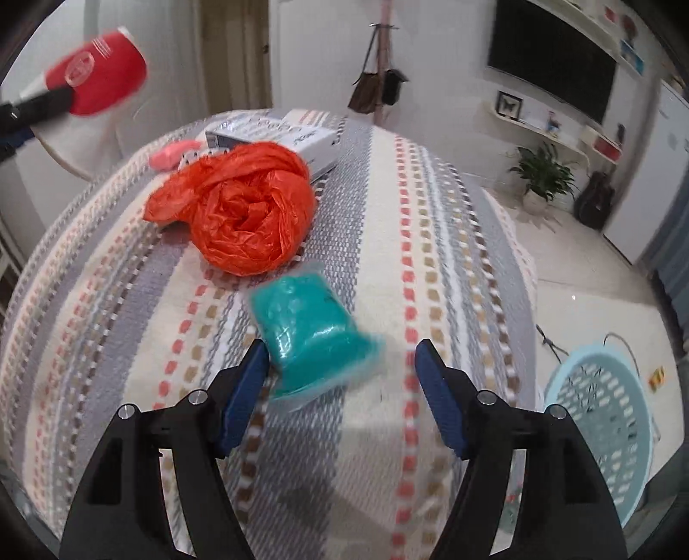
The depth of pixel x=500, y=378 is 11.5 centimeters.
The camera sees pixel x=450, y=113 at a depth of 138.9 centimeters.
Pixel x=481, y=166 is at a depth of 162.8 centimeters.
